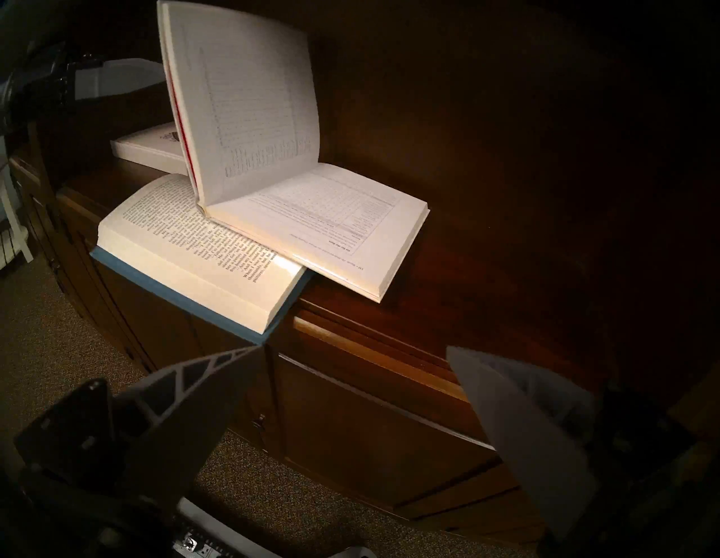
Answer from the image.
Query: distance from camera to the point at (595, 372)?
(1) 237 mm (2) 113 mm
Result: (1) 237 mm
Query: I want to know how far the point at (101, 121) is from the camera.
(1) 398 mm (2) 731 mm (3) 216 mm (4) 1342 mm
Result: (1) 398 mm
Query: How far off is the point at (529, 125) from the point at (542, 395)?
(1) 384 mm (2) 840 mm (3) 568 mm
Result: (1) 384 mm
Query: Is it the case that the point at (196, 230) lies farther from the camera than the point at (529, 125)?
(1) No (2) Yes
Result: (1) No
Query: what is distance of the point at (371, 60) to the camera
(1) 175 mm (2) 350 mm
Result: (2) 350 mm
